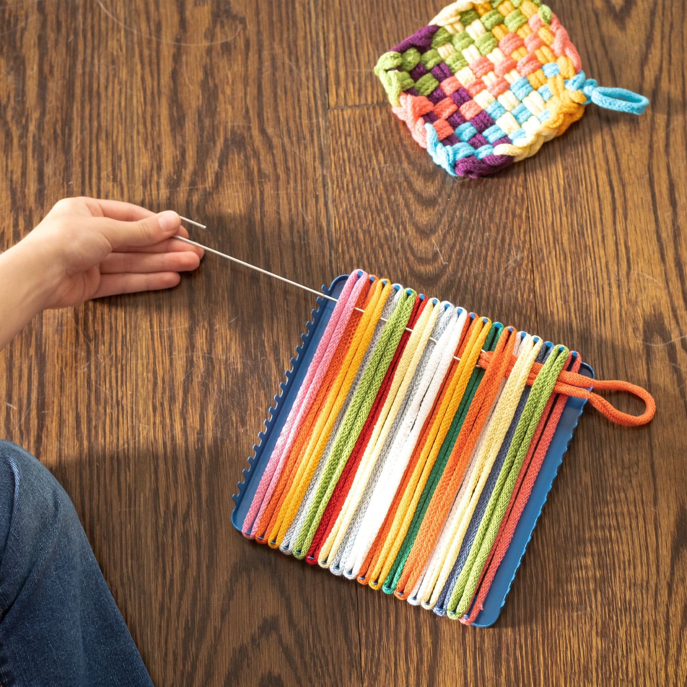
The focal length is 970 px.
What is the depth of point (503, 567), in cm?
66.4
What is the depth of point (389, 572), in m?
0.663
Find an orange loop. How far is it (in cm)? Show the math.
Location: (585, 392)
Edge pixels: (480, 355), (655, 413)
Size in the image = sqrt((655 - 480)^2 + (413 - 355)^2) = 184 px
Physical size ≈ 12.6 cm
Distance from the camera = focal length * physical size / size in the image = 970 * 12.6 / 184 = 66.4 cm
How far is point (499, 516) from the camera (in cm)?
65.9
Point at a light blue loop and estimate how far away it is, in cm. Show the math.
Location: (608, 95)
Edge pixels: (567, 82), (645, 108)
Size in the image = sqrt((645 - 567)^2 + (108 - 82)^2) = 82 px
Physical size ≈ 5.9 cm
Distance from the camera = focal length * physical size / size in the image = 970 * 5.9 / 82 = 69.8 cm
